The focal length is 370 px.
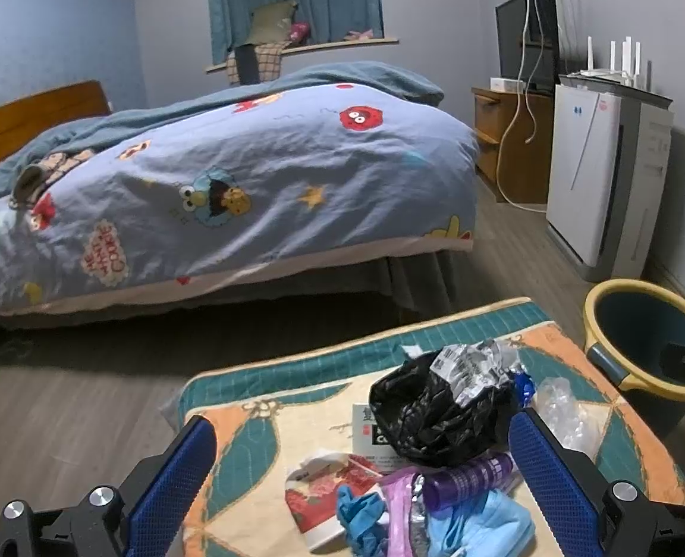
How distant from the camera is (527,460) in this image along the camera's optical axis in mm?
88

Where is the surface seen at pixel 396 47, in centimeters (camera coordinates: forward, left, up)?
(257.5, -40.7, 192.6)

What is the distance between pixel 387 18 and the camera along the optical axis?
2.445 meters

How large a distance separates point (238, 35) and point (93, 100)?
1444mm

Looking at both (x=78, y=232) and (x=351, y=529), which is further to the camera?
(x=78, y=232)

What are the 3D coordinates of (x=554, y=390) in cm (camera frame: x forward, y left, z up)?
(32.0, -21.9, -11.2)

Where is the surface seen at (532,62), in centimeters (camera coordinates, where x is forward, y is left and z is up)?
(117.5, -75.8, 91.9)

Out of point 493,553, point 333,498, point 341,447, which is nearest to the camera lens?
point 493,553

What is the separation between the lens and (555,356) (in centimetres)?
41.2

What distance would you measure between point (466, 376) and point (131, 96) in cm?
353.1

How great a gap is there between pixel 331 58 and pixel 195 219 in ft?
8.758

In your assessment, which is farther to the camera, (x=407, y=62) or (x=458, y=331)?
(x=407, y=62)

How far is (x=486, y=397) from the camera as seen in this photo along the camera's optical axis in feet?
0.943

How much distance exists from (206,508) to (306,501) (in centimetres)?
11.3

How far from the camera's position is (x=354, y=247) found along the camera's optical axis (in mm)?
619

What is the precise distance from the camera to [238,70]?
2.652 meters

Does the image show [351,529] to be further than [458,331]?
No

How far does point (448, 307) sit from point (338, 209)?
33.0 centimetres

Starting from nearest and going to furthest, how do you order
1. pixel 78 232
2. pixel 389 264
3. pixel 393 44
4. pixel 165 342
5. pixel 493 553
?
pixel 493 553 < pixel 389 264 < pixel 78 232 < pixel 165 342 < pixel 393 44

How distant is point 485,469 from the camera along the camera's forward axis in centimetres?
26.3

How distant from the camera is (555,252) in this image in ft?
3.596

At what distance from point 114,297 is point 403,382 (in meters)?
0.759

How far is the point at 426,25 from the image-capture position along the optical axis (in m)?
2.426
